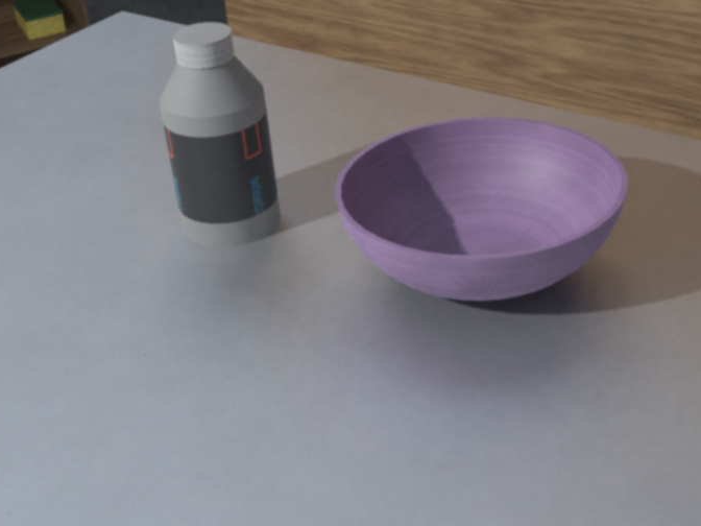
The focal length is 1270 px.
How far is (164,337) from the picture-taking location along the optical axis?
0.627 meters

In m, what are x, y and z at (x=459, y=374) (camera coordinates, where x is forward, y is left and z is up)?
(0.581, -0.050, -0.051)

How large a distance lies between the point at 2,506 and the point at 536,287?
0.845 feet

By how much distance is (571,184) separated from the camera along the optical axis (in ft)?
2.206

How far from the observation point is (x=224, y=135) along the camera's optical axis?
0.660 metres

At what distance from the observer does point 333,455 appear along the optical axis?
54.1 cm

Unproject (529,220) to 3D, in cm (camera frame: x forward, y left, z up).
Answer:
(68.0, -9.6, 2.3)

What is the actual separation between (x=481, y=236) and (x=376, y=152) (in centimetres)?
7.1

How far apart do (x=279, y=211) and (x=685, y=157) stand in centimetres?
23.9

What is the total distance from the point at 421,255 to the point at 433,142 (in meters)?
0.131

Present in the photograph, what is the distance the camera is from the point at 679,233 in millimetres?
667

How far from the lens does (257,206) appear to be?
2.259 feet

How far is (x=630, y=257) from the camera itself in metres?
0.652

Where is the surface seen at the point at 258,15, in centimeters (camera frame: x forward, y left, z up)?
(111.2, 8.0, 21.6)

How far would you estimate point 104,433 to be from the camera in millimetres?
567

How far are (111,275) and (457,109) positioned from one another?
0.260 m

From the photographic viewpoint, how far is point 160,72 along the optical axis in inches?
35.69

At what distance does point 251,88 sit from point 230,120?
0.023 metres
